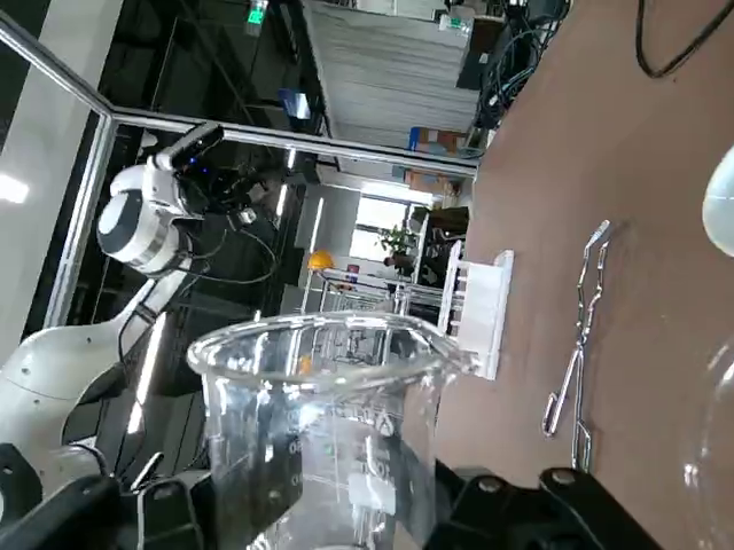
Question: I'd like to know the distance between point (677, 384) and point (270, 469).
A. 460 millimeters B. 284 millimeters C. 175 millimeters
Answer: B

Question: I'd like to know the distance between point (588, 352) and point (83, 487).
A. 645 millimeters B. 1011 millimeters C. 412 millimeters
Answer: C

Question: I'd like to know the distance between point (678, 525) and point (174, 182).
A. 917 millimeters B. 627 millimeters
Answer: B

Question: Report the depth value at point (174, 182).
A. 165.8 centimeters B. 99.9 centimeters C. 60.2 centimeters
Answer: C

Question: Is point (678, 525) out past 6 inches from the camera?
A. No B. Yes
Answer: B

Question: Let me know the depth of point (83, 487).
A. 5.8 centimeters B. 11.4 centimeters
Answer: B

